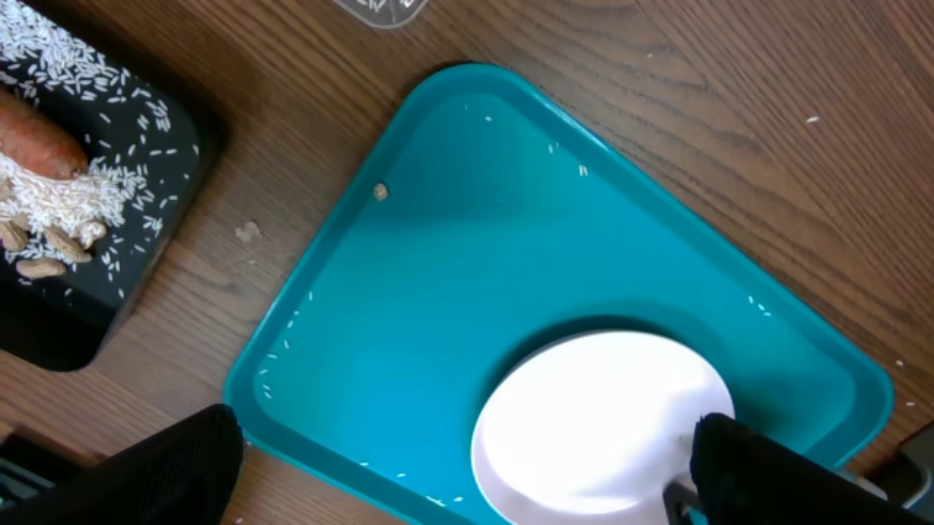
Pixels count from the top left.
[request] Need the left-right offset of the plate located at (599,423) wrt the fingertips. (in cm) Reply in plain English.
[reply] Lining my fingers up with the plate located at (599,423) takes a sideways move of 9.7 centimetres right.
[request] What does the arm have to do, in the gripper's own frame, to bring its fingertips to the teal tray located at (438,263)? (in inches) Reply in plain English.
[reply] The TCP reaches the teal tray located at (438,263) after a tool-frame translation of 0.7 inches left, 2.4 inches down and 8.0 inches forward.
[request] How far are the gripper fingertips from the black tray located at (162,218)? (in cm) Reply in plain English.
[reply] Measured from the fingertips, the black tray located at (162,218) is 26.9 centimetres away.
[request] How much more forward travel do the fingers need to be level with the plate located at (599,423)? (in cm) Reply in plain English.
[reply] In the gripper's forward direction, the gap from the tips to the plate located at (599,423) measures 19.3 centimetres.
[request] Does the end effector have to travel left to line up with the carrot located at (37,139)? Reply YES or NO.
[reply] YES
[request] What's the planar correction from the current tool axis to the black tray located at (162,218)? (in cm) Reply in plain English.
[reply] Aligning the claw with the black tray located at (162,218) in gripper coordinates takes 18.4 centimetres left and 2.7 centimetres down.
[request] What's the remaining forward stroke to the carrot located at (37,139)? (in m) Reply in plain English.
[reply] Measured along the approach axis, the fingertips are short of the carrot located at (37,139) by 0.181 metres.
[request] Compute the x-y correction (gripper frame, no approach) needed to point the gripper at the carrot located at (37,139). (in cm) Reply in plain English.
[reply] The in-plane displacement from the gripper axis to the carrot located at (37,139) amounts to 22.8 centimetres left and 2.2 centimetres up.
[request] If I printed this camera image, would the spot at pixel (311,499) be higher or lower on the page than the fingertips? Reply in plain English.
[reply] The spot at pixel (311,499) is lower in the camera image.
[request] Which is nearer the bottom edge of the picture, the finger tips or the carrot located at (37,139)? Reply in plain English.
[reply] The finger tips are closer to the bottom edge than the carrot located at (37,139).
